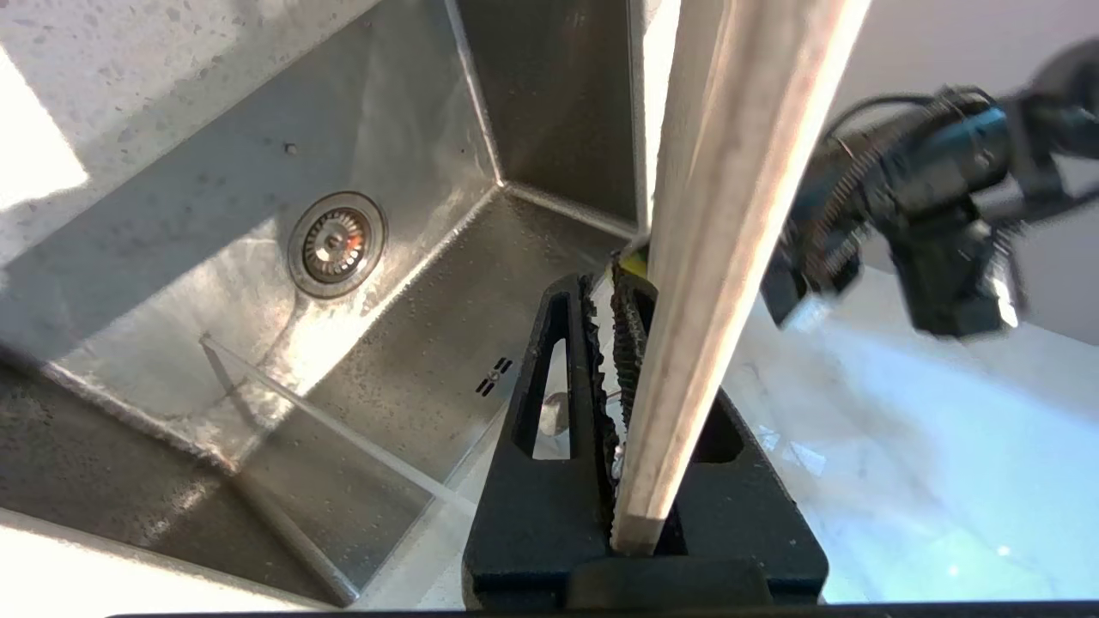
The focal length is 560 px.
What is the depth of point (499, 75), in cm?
59.9
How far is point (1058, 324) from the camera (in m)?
0.630
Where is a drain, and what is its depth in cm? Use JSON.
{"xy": [337, 239], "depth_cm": 56.7}
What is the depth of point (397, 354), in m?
0.623
